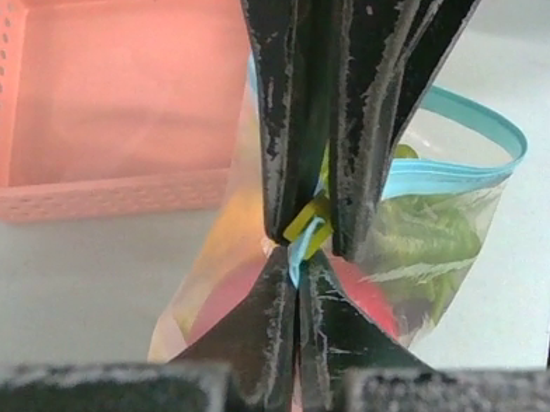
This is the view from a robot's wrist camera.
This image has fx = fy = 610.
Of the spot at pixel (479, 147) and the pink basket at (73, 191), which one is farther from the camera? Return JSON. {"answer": "spot at pixel (479, 147)"}
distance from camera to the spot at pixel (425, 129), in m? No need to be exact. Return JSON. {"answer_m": 0.45}
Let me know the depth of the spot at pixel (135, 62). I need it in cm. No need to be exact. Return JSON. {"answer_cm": 49}
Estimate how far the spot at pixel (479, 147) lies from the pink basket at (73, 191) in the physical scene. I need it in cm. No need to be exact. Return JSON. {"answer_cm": 28}
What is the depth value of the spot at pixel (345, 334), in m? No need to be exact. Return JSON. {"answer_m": 0.09}
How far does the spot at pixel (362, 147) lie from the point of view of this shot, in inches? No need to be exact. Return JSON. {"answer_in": 4}
